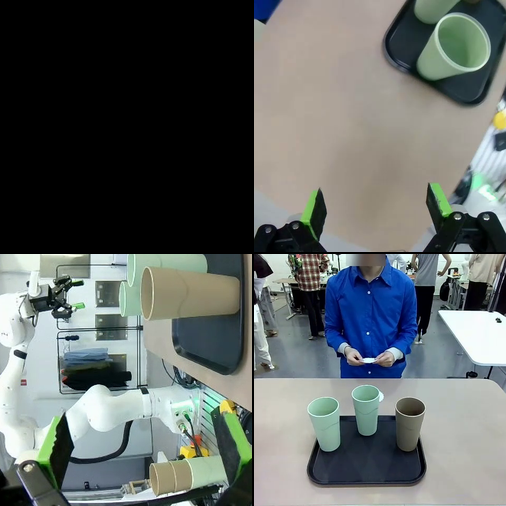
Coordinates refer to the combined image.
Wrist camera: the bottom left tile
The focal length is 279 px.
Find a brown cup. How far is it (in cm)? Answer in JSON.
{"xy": [191, 294], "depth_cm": 41.1}
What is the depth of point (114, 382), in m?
4.522
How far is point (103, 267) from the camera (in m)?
4.554
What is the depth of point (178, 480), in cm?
63.0
